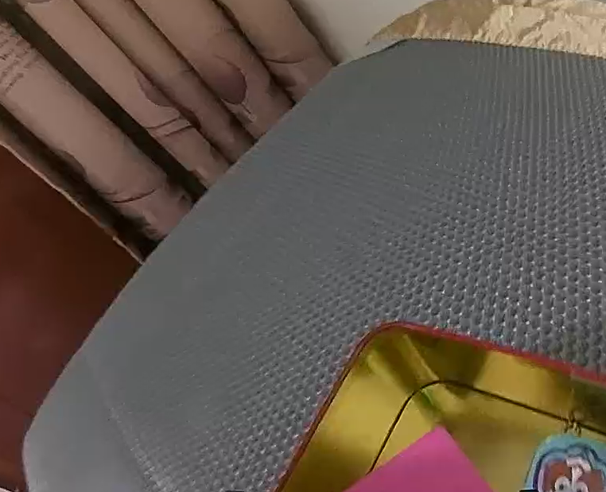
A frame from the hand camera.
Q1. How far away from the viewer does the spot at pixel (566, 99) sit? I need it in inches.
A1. 11.9 inches

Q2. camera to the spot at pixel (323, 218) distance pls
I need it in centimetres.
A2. 35.3 centimetres

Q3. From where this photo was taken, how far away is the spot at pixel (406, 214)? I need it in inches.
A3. 12.2 inches

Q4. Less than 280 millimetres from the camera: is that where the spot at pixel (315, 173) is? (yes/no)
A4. no

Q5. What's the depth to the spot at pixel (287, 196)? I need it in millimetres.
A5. 400 millimetres

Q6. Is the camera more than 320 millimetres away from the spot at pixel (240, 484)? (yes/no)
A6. no

